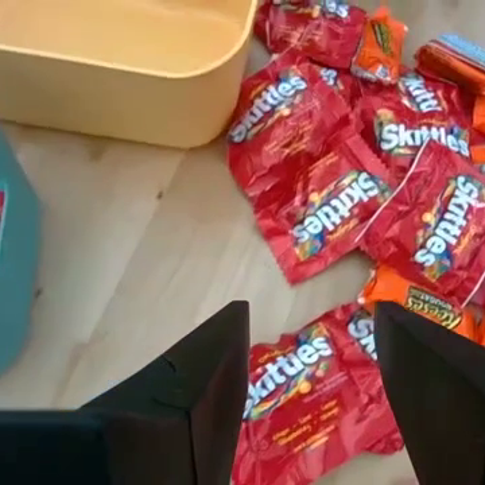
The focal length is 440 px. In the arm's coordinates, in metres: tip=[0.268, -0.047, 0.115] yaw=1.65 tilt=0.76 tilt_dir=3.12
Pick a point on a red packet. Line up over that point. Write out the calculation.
Red packet: pixel (302, 384)
Where the gripper would land: (280, 377)
Offset right in the image ≈ 0.011 m
Offset up in the image ≈ -0.004 m
Image right, in the arm's axes = (cos(yaw), sin(yaw)) = (cos(1.65), sin(1.65)) = (-0.079, 0.997)
Image up, in the arm's axes = (-sin(yaw), cos(yaw)) = (-0.997, -0.079)
Move = offset right * image right + offset up * image up = 0.011 * (-0.079, 0.997) + (-0.004) * (-0.997, -0.079) = (0.003, 0.011) m
New position = tip + move = (0.268, -0.047) + (0.003, 0.011) = (0.271, -0.036) m
Length of the move = sqrt(0.003^2 + 0.011^2) = 0.011 m
Lined up already (within 0.02 m)? 0.011 < 0.02, so yes
